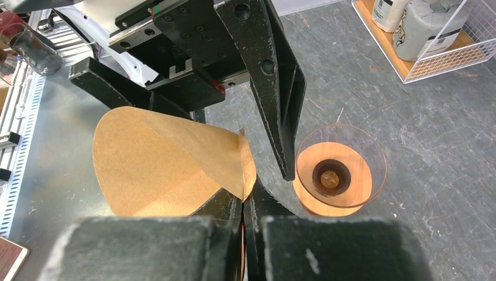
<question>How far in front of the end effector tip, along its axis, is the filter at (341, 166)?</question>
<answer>13.8 cm.</answer>
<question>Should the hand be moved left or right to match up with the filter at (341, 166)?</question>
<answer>Right.</answer>
